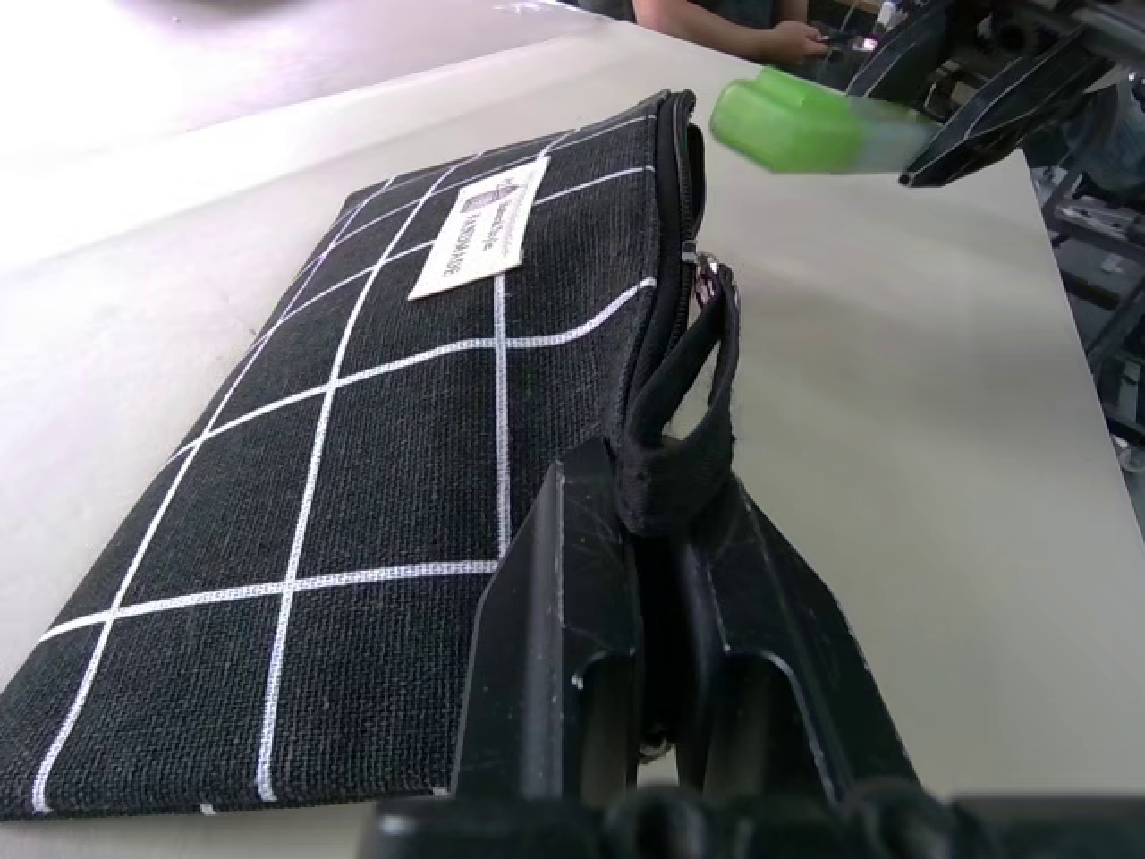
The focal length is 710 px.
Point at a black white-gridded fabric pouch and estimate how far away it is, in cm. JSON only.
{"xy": [260, 645], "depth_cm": 11.2}
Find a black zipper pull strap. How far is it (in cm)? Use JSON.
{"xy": [670, 478], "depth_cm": 6.9}
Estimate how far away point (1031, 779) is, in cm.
14.8
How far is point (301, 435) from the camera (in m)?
0.140
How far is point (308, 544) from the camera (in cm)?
12.0
